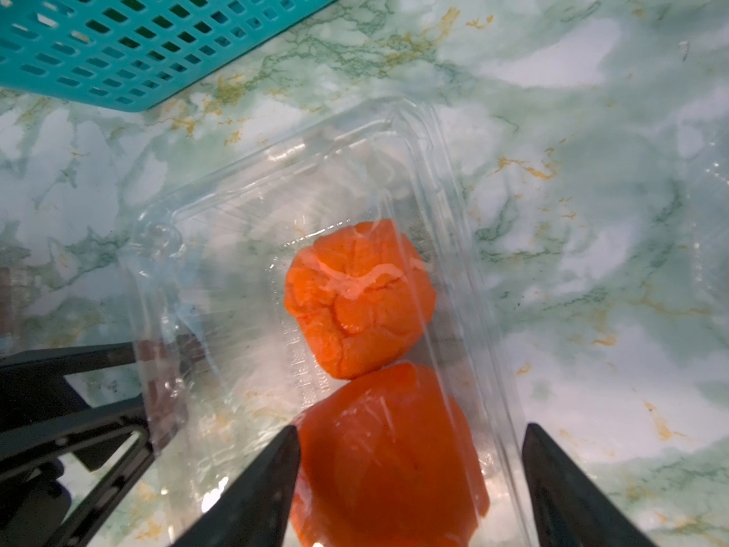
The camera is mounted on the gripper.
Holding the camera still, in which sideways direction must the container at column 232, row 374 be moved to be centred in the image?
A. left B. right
B
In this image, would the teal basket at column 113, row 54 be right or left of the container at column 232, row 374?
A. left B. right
A
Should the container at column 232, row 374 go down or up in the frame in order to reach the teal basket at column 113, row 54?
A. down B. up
B
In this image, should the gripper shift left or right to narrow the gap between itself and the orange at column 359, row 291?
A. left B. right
A
